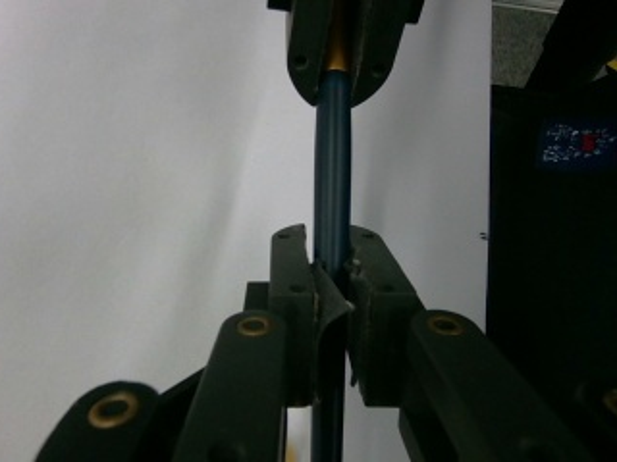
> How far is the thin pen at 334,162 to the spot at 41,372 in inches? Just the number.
4.9
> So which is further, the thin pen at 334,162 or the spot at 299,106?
spot at 299,106
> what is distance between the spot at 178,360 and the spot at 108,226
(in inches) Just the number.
2.3
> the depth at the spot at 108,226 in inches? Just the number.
6.2
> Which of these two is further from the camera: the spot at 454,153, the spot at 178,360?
spot at 454,153
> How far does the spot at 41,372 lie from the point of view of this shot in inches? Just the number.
5.4
